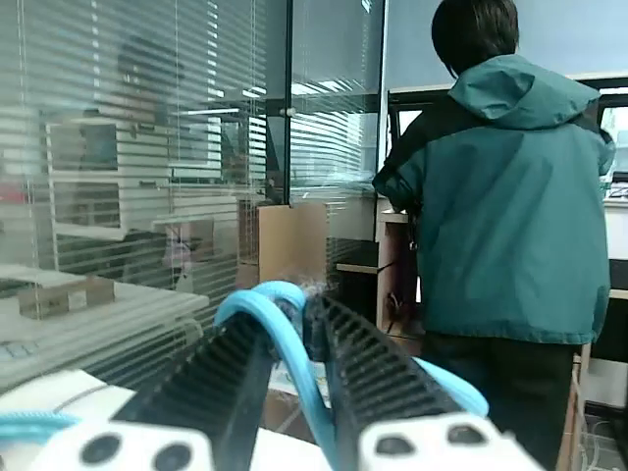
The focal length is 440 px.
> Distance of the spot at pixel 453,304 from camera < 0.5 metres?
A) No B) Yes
A
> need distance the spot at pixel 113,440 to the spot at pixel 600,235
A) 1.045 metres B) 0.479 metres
A
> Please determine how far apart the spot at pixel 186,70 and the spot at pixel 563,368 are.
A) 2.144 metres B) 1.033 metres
B
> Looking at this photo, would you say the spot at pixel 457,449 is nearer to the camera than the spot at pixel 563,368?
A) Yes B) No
A
